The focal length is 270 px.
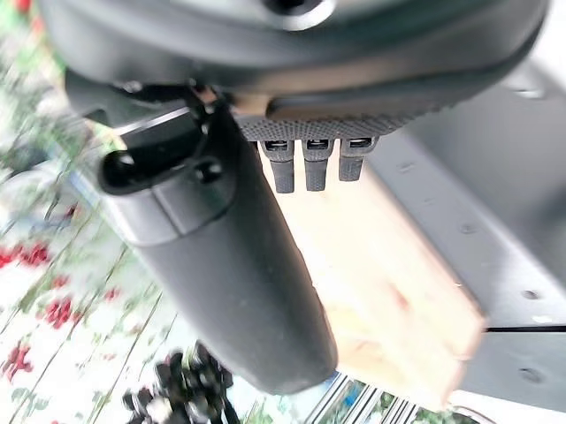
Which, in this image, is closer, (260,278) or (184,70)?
(184,70)

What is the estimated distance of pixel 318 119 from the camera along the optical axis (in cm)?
7.1

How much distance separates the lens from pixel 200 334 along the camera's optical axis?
0.244 feet

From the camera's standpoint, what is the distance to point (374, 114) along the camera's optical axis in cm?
6.4

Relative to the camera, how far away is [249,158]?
0.215 feet

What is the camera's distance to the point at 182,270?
6.4cm

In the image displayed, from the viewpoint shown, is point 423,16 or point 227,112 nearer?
point 423,16

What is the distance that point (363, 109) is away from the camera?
0.195 feet

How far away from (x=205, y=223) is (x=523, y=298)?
36.5cm

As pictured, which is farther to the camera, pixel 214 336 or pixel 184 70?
pixel 214 336

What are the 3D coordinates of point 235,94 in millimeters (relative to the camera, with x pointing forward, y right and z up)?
(57, -10, 27)

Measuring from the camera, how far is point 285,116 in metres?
0.064

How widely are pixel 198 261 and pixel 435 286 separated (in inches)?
13.73

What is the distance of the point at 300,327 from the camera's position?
8.4cm

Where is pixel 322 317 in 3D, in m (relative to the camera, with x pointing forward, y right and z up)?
(0.096, 0.015, -0.035)

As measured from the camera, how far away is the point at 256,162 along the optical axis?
2.67 inches

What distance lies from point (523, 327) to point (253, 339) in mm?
372

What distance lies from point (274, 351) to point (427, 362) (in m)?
0.305

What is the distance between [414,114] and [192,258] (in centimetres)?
6.4

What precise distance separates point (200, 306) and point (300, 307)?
31 millimetres

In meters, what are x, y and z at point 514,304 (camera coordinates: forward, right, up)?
(0.292, 0.260, -0.093)
